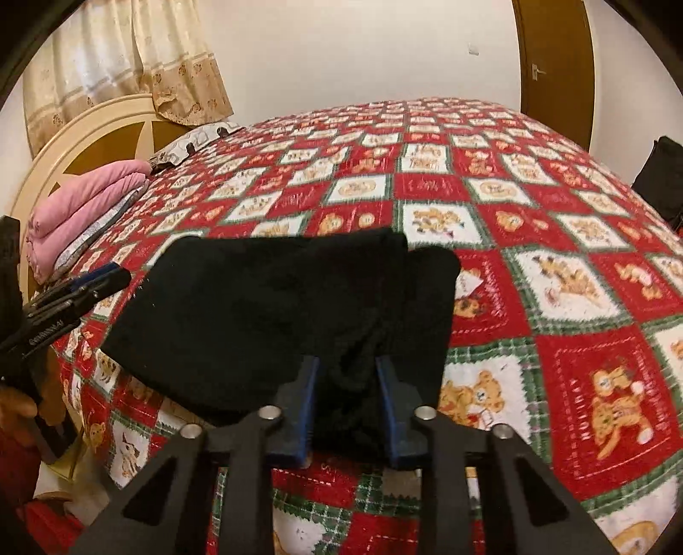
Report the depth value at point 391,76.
approximately 1518 millimeters

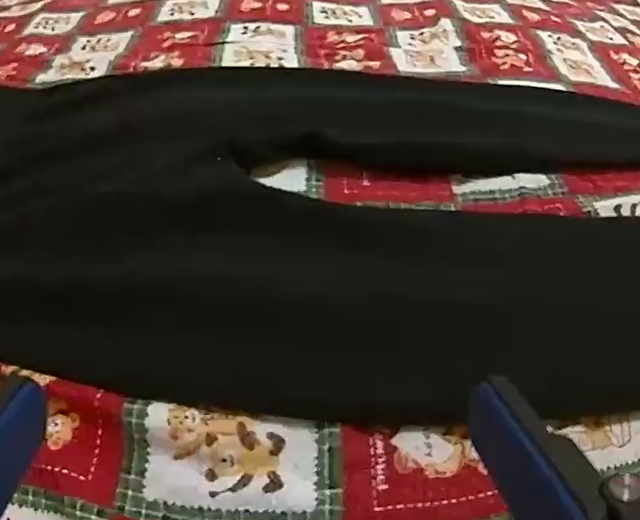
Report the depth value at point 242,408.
approximately 210 millimeters

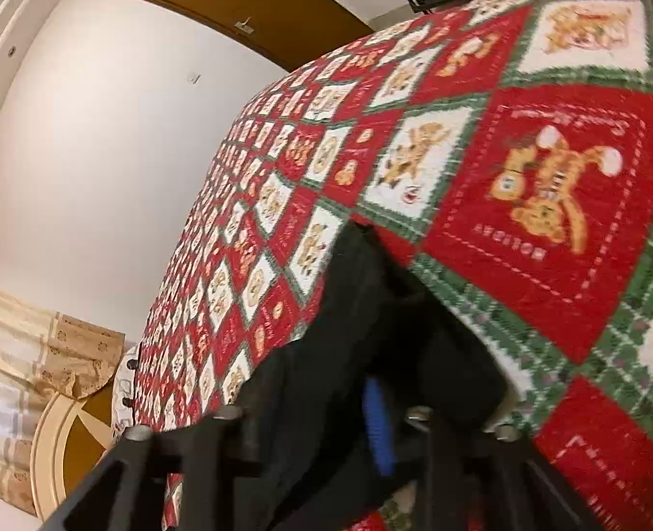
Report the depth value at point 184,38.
approximately 1615 millimeters

